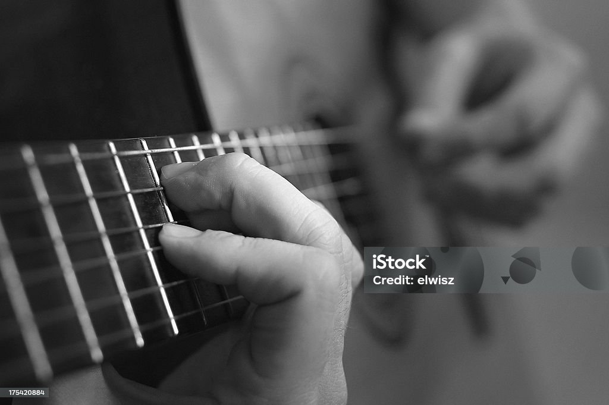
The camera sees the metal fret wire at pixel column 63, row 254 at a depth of 14.7 cm.
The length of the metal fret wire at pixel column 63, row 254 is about 5.0 cm.
